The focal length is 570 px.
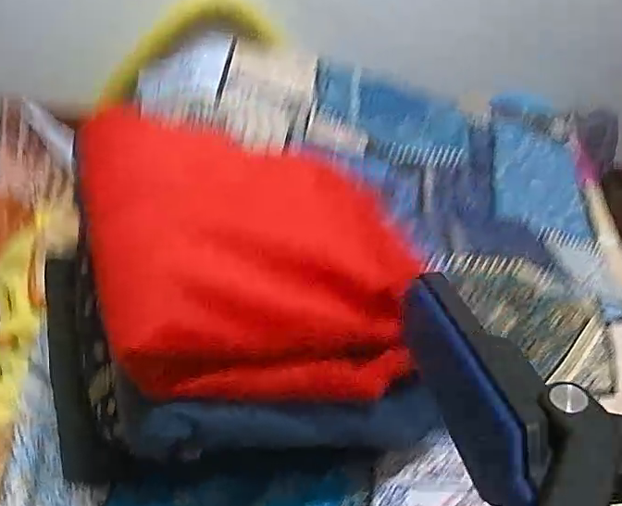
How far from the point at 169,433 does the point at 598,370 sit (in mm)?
395

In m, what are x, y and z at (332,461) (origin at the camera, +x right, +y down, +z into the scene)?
(0.023, 0.167, 0.433)

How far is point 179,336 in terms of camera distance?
0.252 meters

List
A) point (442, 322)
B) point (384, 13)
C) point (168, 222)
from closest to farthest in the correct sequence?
point (442, 322) → point (168, 222) → point (384, 13)

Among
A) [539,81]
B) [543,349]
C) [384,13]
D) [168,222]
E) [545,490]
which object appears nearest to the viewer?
[545,490]

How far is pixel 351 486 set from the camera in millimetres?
426

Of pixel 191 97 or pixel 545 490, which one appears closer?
pixel 545 490

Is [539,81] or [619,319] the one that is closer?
[619,319]

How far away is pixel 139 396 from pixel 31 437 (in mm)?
134

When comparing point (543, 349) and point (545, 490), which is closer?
point (545, 490)

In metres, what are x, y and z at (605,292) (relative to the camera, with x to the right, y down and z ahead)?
(0.399, 0.072, 0.697)

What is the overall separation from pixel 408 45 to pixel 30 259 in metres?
1.246

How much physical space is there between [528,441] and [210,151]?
0.322 m

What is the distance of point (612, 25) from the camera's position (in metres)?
1.581

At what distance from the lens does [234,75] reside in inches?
27.55

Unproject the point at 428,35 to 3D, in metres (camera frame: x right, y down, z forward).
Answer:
(0.346, -0.588, 1.495)

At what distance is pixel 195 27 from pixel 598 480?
144.6cm

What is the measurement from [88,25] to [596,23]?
5.077 feet

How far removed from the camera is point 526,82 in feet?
5.439

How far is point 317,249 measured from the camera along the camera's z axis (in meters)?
0.331

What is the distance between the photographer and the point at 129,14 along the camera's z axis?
1.291 m

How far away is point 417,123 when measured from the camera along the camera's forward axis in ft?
2.666

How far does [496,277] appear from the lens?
1.804 feet
